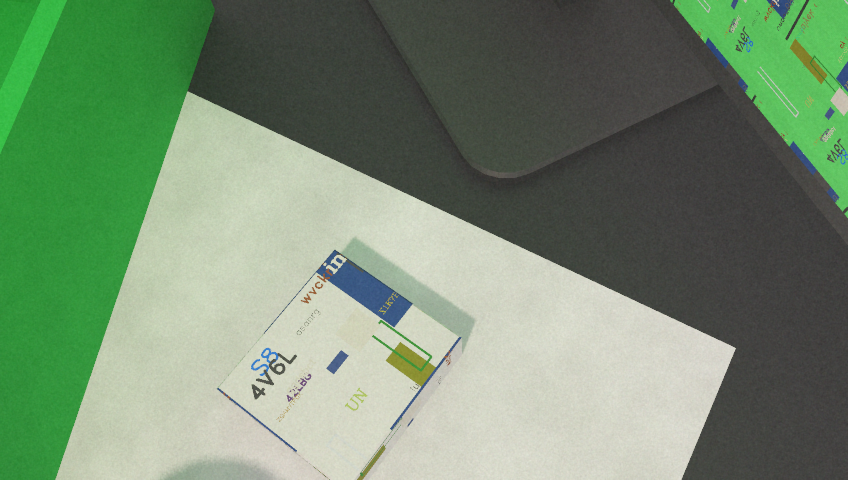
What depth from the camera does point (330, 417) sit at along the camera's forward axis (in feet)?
1.142

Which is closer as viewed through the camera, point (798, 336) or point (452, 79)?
point (798, 336)

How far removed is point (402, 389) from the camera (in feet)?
1.153

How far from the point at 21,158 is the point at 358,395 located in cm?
16.5

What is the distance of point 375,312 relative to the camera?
14.44 inches

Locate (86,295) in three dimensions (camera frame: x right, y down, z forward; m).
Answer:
(-0.156, 0.026, 0.378)

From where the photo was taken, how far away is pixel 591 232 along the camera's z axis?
40.9 cm

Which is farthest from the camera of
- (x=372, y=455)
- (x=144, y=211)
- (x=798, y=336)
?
(x=144, y=211)

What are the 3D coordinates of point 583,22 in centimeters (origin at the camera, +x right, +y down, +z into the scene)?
(8.8, -12.0, 45.1)

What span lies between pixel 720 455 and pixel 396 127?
0.747ft

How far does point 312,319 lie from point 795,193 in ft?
0.816

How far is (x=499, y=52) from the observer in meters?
0.445

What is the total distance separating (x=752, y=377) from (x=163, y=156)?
12.44 inches

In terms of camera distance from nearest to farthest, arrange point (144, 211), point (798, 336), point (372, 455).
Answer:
point (372, 455), point (798, 336), point (144, 211)

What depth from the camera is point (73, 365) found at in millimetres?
374

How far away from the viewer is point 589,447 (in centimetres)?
36.5

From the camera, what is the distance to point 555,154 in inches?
16.42

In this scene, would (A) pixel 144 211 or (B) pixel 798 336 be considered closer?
(B) pixel 798 336

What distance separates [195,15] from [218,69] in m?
0.031

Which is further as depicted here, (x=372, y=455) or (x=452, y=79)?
(x=452, y=79)

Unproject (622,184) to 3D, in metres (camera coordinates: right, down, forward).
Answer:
(0.102, -0.028, 0.419)

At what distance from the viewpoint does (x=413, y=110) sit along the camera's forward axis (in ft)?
1.458

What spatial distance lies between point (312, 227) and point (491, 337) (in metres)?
0.108
